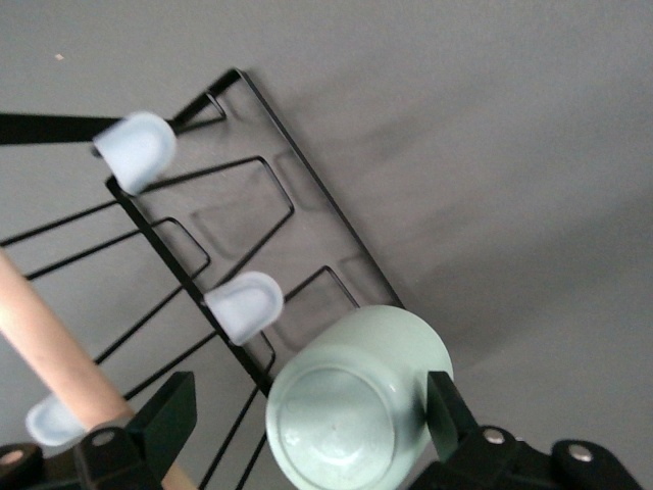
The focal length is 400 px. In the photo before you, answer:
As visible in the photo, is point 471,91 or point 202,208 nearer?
point 471,91

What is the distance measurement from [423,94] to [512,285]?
143 mm

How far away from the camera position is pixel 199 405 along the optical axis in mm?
340

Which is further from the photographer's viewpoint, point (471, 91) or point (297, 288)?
point (297, 288)

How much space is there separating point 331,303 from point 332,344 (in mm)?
143

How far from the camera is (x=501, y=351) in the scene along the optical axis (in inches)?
11.38

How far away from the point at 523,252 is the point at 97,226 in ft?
1.043

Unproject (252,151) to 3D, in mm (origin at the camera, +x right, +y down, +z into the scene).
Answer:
(-53, -66, 275)

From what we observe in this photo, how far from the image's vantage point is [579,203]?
255 millimetres

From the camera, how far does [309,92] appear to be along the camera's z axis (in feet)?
0.852

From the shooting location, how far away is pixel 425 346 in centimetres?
18.5

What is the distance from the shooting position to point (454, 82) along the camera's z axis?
0.807 ft

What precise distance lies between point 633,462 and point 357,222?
0.279 meters

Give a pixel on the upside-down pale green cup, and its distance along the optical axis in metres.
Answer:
[358, 408], 0.144 metres

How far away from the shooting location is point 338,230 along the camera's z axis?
0.282m

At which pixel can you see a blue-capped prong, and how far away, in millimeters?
(246, 304), 136 millimeters

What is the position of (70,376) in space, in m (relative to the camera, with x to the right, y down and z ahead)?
(-0.089, 0.045, 0.134)

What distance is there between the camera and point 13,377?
1.182ft

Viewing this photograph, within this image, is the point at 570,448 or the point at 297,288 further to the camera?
the point at 297,288
